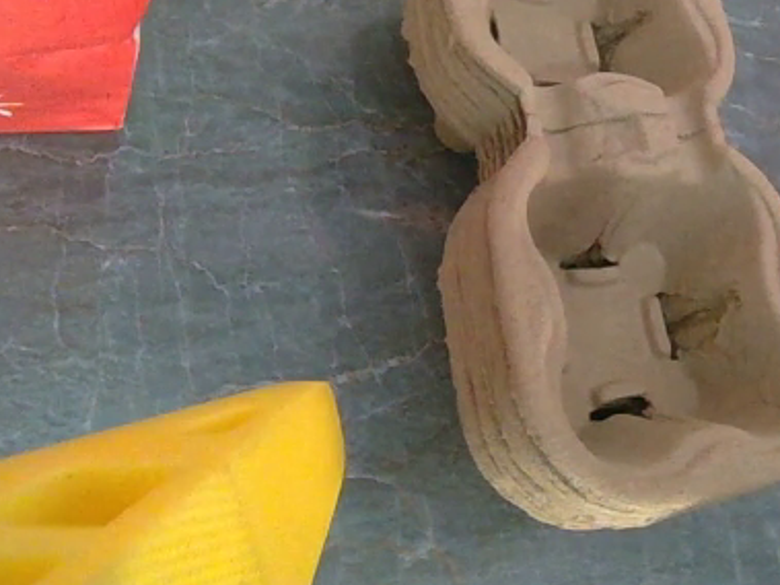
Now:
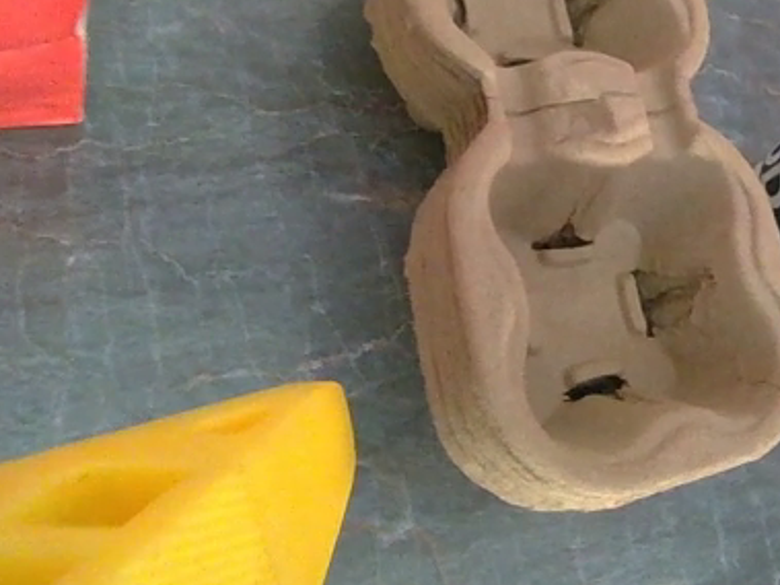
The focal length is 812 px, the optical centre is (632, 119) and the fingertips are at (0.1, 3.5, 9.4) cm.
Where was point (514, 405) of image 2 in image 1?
[553, 413]
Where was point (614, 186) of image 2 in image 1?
[643, 207]
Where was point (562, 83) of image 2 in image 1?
[597, 102]
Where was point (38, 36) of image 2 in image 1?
[97, 36]
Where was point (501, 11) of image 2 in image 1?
[531, 36]
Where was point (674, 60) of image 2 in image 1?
[702, 86]
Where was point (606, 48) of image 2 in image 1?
[635, 73]
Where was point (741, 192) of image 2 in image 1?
[768, 216]
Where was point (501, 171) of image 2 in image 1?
[537, 186]
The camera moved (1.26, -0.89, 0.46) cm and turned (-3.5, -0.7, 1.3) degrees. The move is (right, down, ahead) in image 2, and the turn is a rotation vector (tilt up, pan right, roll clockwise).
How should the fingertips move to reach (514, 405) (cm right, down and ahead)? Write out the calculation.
Match in image 1: (553, 413)
Lens distortion: small
Corrected for the turn = (553, 413) rotated by (3.5, 0.7, -1.3) degrees = (570, 359)
Parallax in x = 570 - 514 = 56 px
Pixels from centre = 570 - 632 = -62 px
Depth = (focal length * move right - pixels from centre * move ahead) / parallax = (812 * 1.26 - (-62) * 0.46) / 56 = (1023.12 - (-28.52)) / 56 = 1051.64 / 56 = 18.8 cm
Right of the camera = (x - centre x) * depth / focal length = (514 - 632) * 18.8 / 812 = -2.7 cm
Down from the camera = (y - centre y) * depth / focal length = (405 - 119) * 18.8 / 812 = 6.6 cm
From the fingertips = (right, down, depth) - fingertips = (-2.7, 6.6, 18.8) - (0.1, 3.5, 9.4) = (-2.8, 3.1, 9.4) cm
Between the fingers? no
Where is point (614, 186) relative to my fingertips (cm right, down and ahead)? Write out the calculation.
Match in image 1: (643, 207)
Lens distortion: small
Corrected for the turn = (643, 207) rotated by (3.5, 0.7, -1.3) degrees = (654, 157)
Parallax in x = 654 - 614 = 40 px
Pixels from centre = 654 - 632 = 22 px
Depth = (focal length * move right - pixels from centre * move ahead) / parallax = (812 * 1.26 - 22 * 0.46) / 40 = (1023.12 - 10.12) / 40 = 1013 / 40 = 25.3 cm
Right of the camera = (x - centre x) * depth / focal length = (614 - 632) * 25.3 / 812 = -0.6 cm
Down from the camera = (y - centre y) * depth / focal length = (186 - 119) * 25.3 / 812 = 2.1 cm
From the fingertips = (right, down, depth) - fingertips = (-0.6, 2.1, 25.3) - (0.1, 3.5, 9.4) = (-0.7, -1.4, 15.9) cm
Between the fingers? no
